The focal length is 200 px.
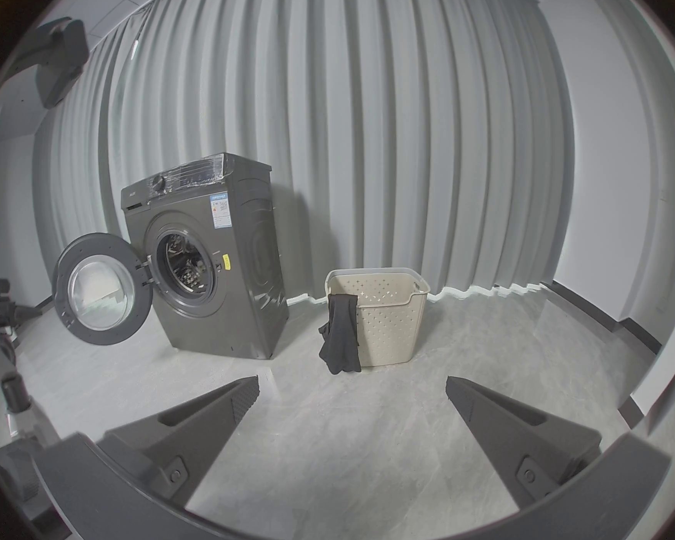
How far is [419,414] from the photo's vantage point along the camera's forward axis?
21.57 inches

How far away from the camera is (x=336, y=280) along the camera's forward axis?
0.882m

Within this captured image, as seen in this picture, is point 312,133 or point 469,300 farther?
point 469,300

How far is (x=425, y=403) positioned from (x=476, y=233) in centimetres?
107.0

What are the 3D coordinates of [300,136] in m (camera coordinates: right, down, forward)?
(-0.205, -0.720, 0.962)

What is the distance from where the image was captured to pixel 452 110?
841 mm

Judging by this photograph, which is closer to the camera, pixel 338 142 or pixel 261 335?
pixel 261 335

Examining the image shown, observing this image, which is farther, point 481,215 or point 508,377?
point 481,215

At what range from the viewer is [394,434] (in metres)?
0.495

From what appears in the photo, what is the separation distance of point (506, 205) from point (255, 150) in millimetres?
1603

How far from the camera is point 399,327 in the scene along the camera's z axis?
70.3cm

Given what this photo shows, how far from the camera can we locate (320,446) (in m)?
0.478

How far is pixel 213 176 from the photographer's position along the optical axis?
0.537m

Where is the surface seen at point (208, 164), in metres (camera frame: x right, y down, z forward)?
(-0.409, -0.334, 0.531)

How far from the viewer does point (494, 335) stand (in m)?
0.856

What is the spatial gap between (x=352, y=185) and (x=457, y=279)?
37.47 inches

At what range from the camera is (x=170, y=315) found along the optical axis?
0.769 m

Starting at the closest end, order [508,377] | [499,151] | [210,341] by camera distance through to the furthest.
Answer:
1. [508,377]
2. [210,341]
3. [499,151]

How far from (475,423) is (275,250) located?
1.000 metres

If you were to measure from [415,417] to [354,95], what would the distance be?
4.786ft

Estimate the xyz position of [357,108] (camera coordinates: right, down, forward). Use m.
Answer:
(0.098, -0.864, 0.895)

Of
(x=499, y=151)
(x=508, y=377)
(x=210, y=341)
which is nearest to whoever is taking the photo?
(x=508, y=377)

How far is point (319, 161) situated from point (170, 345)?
1.331 meters
